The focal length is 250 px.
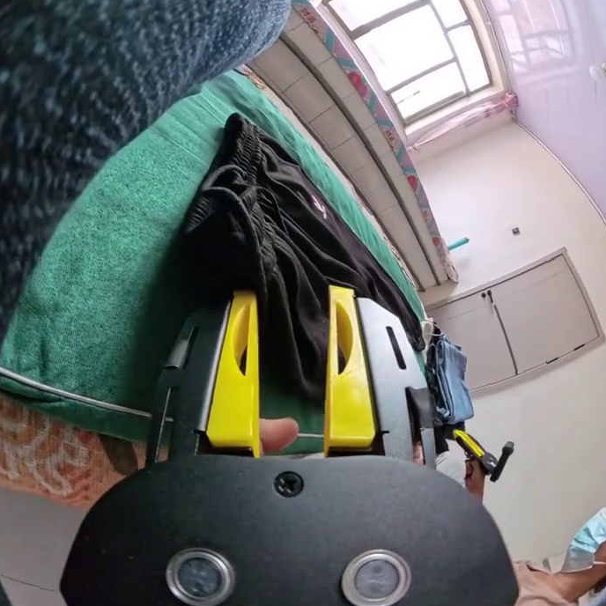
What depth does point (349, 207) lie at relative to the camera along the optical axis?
99.7cm

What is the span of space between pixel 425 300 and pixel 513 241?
71.05 inches

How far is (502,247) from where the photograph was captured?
3.169 metres

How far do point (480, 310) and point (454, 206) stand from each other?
1931 millimetres

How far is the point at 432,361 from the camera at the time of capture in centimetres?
129.9

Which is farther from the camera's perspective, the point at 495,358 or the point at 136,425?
the point at 495,358

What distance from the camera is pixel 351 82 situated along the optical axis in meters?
1.263

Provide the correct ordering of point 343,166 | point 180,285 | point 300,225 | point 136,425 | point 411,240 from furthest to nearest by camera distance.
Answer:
point 411,240, point 343,166, point 300,225, point 180,285, point 136,425

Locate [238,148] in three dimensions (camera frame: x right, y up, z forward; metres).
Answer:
(-0.118, 0.284, 0.393)

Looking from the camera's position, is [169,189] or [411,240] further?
[411,240]

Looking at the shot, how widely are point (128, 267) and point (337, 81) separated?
6.048 ft

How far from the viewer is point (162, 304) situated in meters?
0.228

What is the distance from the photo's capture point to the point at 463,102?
120.23 inches

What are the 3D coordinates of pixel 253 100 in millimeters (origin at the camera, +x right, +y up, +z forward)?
(-149, 617, 597)

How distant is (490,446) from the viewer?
252.6 centimetres

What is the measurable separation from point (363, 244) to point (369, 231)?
9.19 inches

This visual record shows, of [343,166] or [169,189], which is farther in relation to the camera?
[343,166]

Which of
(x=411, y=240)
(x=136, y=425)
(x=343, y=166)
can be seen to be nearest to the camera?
(x=136, y=425)

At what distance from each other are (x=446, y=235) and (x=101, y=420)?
4.727 metres

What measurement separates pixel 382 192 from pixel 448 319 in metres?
2.492

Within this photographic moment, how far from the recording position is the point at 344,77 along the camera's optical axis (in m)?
1.237

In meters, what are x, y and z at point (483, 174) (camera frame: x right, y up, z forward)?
(3.346, 2.319, 3.497)

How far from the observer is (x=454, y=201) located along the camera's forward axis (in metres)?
3.825
